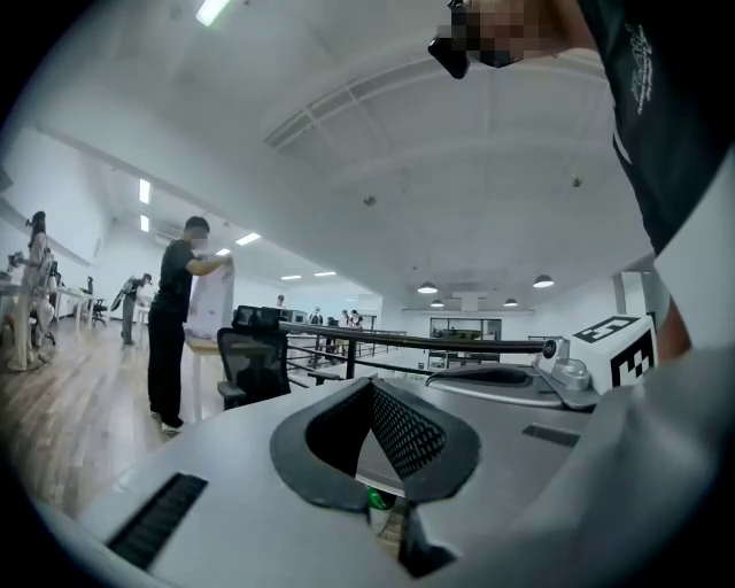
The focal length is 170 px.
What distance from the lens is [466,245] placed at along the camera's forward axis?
424.1 centimetres

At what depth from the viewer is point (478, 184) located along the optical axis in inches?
101.08

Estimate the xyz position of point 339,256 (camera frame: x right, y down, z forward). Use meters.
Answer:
(-0.689, -0.779, 3.757)

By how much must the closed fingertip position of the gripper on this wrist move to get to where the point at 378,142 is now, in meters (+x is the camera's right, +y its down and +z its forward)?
(0.108, -2.295, 2.035)

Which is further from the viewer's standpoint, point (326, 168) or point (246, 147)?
point (326, 168)

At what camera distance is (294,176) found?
237.3cm

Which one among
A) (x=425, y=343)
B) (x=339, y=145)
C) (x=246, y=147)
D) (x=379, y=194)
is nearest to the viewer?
(x=425, y=343)

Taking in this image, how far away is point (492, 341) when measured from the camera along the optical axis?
0.953m

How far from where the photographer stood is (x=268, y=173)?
204.0 centimetres

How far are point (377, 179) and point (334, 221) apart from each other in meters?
1.151

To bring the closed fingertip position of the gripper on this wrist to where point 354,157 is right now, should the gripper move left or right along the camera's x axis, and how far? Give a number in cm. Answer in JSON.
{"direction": "left", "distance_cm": 27.3}

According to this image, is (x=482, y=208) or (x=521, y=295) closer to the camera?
(x=482, y=208)

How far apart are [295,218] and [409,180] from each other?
2.096 metres

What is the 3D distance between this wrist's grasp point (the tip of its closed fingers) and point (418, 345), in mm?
1142

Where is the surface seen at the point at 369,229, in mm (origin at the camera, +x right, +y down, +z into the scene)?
(-35, -1542, 4123)

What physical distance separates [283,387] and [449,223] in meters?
4.178

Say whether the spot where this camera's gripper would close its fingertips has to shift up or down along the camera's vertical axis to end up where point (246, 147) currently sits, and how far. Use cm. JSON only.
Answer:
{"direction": "up", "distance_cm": 200.5}

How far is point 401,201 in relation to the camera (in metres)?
3.254

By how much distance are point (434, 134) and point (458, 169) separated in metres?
0.761

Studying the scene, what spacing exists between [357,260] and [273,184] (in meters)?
2.522

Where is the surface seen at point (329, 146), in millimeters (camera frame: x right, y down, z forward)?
(-645, -2260, 2199)

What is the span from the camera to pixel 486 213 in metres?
3.134

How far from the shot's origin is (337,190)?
10.099ft

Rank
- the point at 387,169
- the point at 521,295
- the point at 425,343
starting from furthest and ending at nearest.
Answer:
the point at 521,295, the point at 387,169, the point at 425,343

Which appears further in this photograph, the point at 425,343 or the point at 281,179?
the point at 281,179

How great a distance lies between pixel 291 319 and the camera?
311.4 cm

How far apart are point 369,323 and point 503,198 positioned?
4.888 m
